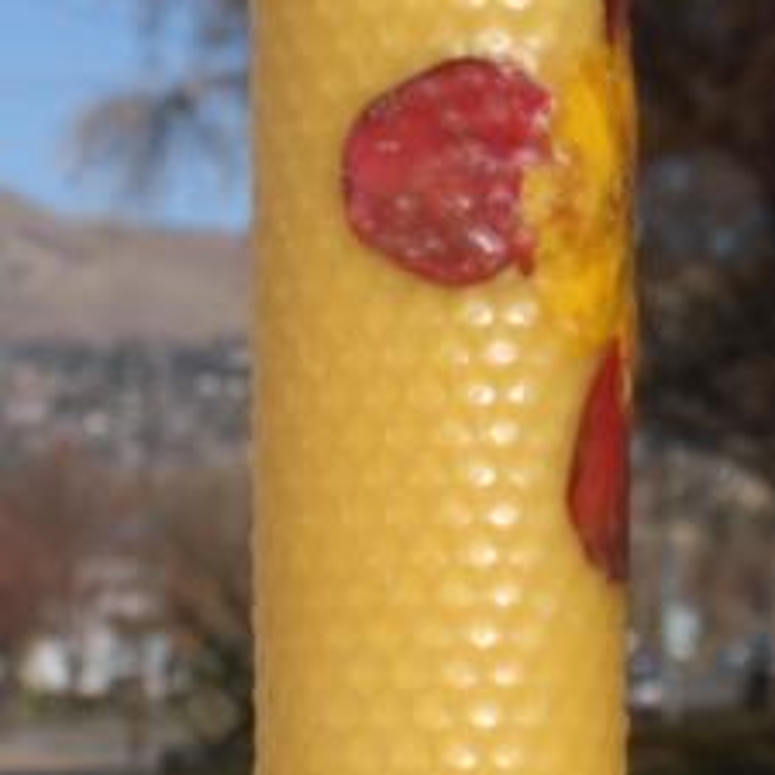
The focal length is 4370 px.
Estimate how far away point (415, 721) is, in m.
0.517
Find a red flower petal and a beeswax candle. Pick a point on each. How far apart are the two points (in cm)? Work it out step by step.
Red flower petal: at (604, 470), depth ≈ 53.3 cm
Beeswax candle: at (435, 211), depth ≈ 52.5 cm
Offset in the image plane ≈ 3.8 cm
Depth offset = 53.3 - 52.5 = 0.8 cm
Total distance = √(offset in the image plane² + depth offset²) = √(3.8² + 0.8²) = 3.9 cm
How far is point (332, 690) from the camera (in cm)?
51.8
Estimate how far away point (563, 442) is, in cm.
52.7
